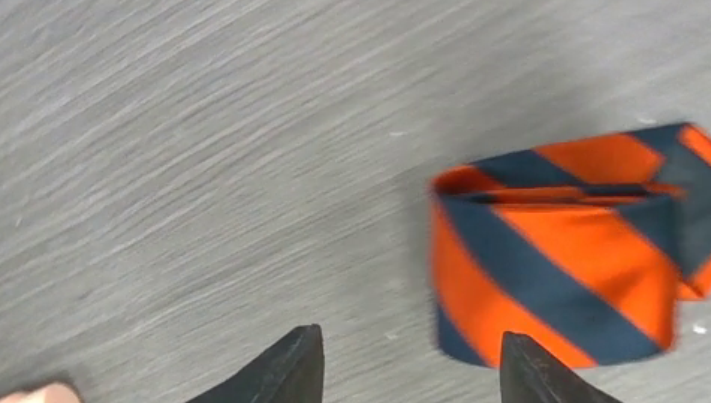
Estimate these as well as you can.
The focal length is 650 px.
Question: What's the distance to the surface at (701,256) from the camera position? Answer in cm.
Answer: Maybe 23.8 cm.

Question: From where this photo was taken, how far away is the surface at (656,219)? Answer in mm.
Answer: Close to 199 mm.

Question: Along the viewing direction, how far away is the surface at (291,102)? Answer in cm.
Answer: It's roughly 28.1 cm from the lens.

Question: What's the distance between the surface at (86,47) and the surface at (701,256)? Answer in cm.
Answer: roughly 27.4 cm

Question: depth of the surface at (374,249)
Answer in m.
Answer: 0.276 m from the camera.

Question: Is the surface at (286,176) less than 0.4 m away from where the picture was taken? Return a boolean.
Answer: true

